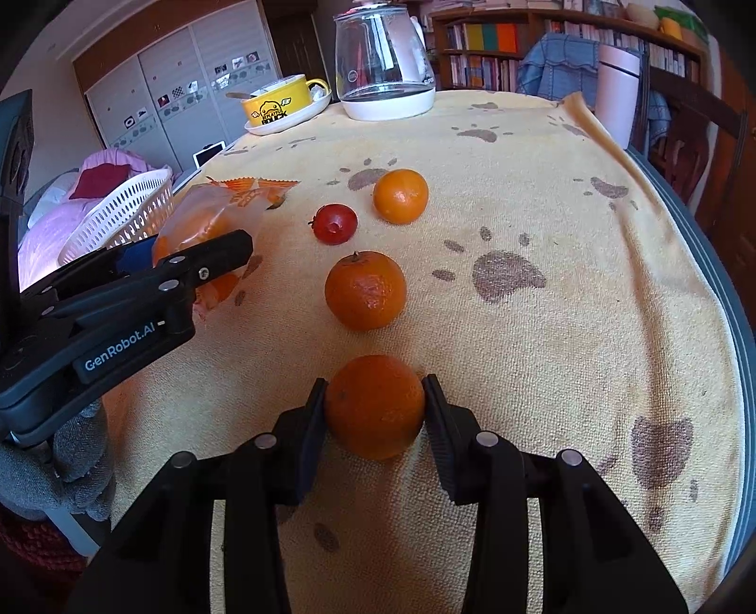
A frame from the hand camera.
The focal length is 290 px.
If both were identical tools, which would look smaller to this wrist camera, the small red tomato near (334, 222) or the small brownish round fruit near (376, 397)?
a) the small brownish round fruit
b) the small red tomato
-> b
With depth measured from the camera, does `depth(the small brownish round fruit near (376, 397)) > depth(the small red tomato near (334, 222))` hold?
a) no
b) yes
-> a
